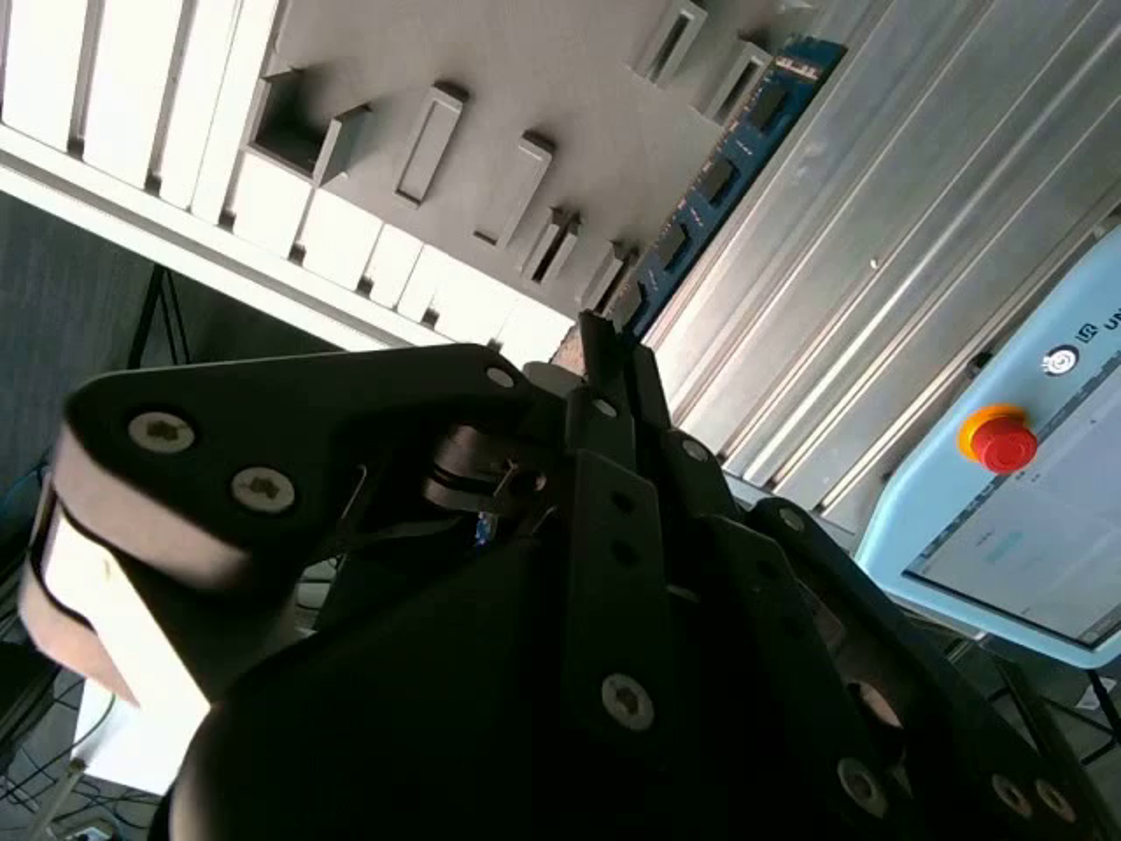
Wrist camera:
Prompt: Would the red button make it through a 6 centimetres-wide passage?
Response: yes

